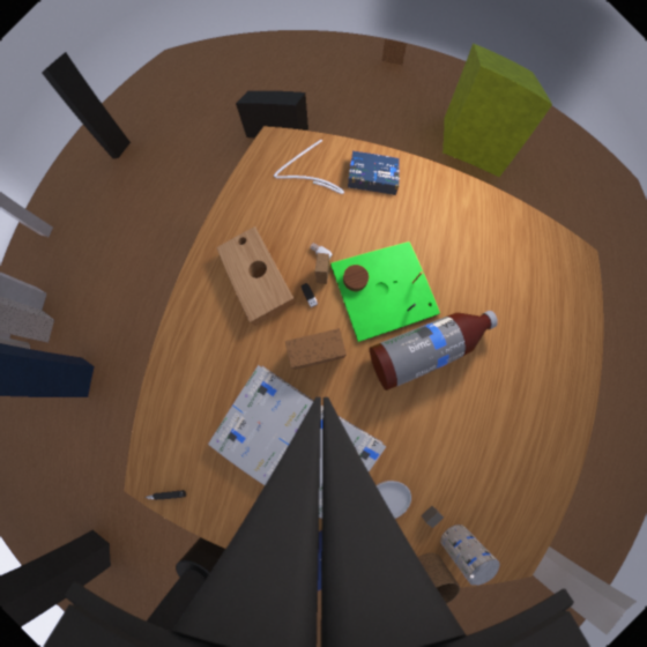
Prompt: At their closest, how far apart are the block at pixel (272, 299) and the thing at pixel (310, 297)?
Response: 18 millimetres.

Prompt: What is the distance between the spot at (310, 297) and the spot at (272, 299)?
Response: 61 millimetres.

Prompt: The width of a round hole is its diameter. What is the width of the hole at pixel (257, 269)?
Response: 31 millimetres.

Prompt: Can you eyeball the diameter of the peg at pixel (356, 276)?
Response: 41 millimetres.

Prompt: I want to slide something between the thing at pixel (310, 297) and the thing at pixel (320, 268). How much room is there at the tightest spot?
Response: 13 millimetres.

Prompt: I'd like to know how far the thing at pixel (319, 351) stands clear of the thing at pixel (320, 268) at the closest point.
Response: 86 millimetres.

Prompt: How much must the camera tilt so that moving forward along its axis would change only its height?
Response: 11°.

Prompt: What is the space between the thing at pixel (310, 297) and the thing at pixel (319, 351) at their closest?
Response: 53 millimetres.

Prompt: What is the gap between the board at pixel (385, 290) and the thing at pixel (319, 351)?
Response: 26 millimetres.

